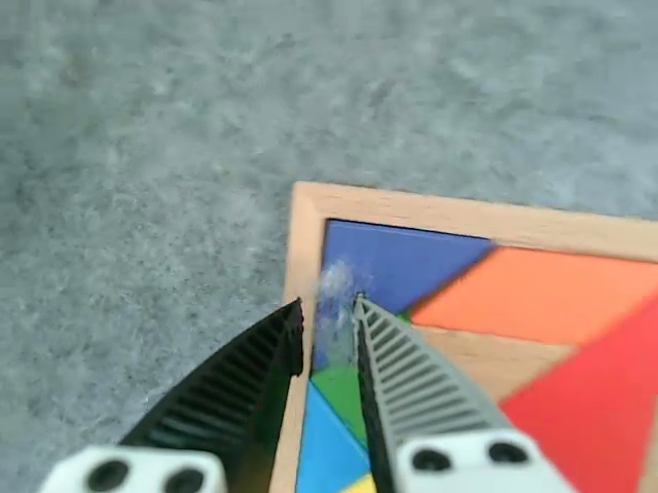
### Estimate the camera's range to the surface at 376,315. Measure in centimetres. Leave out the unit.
12.1

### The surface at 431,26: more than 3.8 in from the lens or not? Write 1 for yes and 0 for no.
1

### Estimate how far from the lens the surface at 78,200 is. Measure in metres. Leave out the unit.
0.156

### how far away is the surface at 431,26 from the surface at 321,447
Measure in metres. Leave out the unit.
0.132

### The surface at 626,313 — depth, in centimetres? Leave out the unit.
12.9

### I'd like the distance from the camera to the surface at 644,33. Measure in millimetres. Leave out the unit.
124

